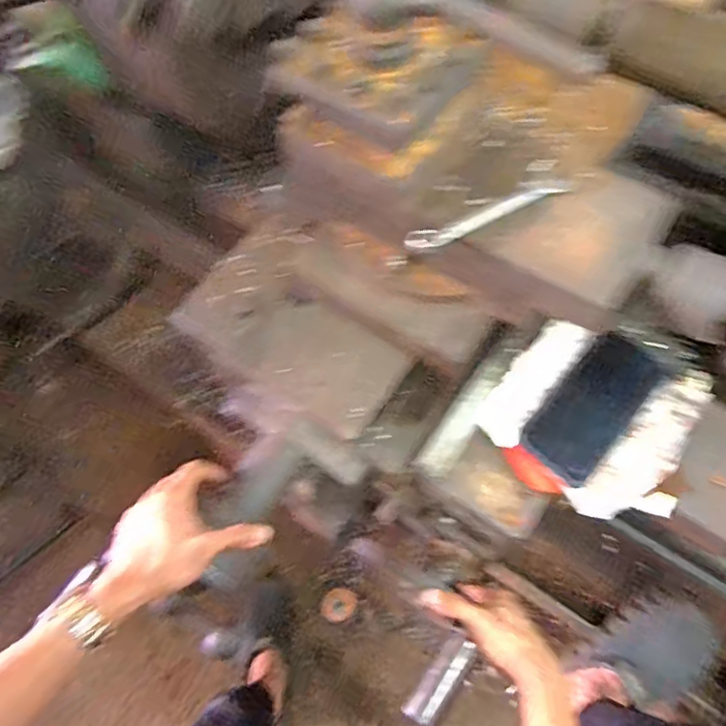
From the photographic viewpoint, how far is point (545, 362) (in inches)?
24.39

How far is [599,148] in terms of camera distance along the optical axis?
726mm

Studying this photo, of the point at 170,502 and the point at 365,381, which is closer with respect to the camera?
the point at 170,502

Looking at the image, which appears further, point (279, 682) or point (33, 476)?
point (33, 476)

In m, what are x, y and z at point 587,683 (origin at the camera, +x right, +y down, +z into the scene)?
(0.314, 0.447, 0.845)

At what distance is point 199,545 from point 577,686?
0.639 meters

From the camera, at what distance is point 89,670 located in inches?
50.26

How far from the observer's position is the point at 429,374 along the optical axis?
23.50 inches

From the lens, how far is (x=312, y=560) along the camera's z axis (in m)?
1.384

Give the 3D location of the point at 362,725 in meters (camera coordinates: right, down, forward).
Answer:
(-0.001, 0.732, 1.222)

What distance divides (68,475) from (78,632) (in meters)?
1.178

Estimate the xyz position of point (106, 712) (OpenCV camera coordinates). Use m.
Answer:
(-0.537, 0.729, 1.263)

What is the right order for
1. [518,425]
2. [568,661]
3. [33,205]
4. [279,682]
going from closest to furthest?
[518,425], [568,661], [33,205], [279,682]

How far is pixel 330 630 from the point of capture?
1.333 meters

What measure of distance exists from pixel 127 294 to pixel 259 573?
68.1 centimetres

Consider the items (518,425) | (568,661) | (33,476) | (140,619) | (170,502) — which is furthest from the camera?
(33,476)

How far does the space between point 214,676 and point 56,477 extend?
0.617 meters

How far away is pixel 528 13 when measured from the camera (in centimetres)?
62.0

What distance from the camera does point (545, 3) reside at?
0.610 m

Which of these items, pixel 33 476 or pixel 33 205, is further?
pixel 33 476

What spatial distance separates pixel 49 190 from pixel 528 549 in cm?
103.2

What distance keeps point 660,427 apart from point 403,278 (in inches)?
11.12

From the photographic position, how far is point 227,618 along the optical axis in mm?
1345
